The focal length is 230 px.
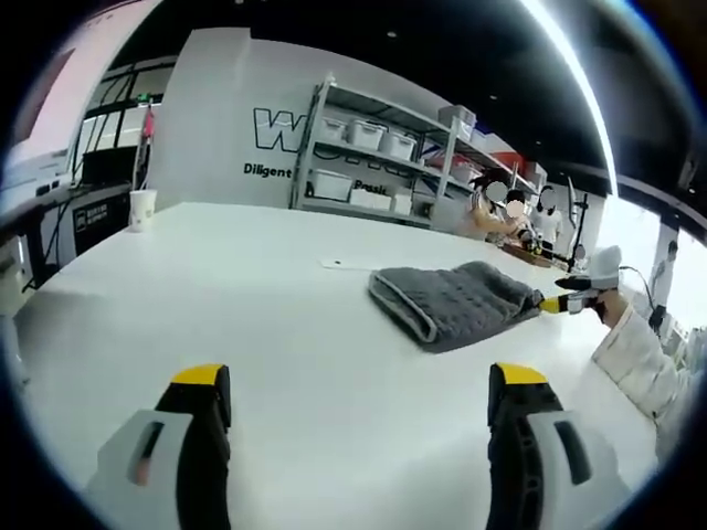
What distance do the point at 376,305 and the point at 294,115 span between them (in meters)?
2.606

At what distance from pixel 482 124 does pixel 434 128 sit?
1733 millimetres

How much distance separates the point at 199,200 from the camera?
2032mm

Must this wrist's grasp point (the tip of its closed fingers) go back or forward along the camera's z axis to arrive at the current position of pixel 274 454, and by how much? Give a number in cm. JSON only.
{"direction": "back", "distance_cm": 3.6}

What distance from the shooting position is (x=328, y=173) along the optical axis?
7.061 ft

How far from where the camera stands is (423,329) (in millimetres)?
224

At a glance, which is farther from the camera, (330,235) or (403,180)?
(403,180)

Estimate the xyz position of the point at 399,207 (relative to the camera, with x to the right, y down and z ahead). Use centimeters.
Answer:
(48.9, -68.0, 265.2)

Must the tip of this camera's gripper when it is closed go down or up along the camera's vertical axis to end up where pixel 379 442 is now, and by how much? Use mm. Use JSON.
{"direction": "down", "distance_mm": 56}

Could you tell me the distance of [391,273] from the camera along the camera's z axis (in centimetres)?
33.6

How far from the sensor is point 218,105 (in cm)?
169.8

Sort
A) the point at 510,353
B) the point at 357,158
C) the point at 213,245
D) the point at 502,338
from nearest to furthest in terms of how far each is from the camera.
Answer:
the point at 510,353
the point at 502,338
the point at 213,245
the point at 357,158

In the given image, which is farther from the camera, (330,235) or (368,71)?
(368,71)

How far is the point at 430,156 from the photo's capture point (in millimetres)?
2936

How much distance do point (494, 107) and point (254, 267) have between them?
3.898m

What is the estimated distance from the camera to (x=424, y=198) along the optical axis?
302.6cm

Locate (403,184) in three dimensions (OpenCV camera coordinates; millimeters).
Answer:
(622, -1079, 2976)

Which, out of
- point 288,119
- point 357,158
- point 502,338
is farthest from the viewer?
point 357,158

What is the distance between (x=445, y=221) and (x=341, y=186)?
108.6 centimetres

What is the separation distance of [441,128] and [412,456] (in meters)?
2.877

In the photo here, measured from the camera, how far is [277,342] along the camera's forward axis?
18.1cm

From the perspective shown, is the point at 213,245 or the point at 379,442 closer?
the point at 379,442

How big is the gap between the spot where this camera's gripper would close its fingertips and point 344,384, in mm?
47

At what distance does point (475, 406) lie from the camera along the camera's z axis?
14.2 cm

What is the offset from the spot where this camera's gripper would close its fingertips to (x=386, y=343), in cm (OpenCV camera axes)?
(3.0, 2.5, 8.8)

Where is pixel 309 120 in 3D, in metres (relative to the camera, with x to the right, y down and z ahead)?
(-0.512, -1.545, 2.122)

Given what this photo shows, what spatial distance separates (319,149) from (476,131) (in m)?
2.104
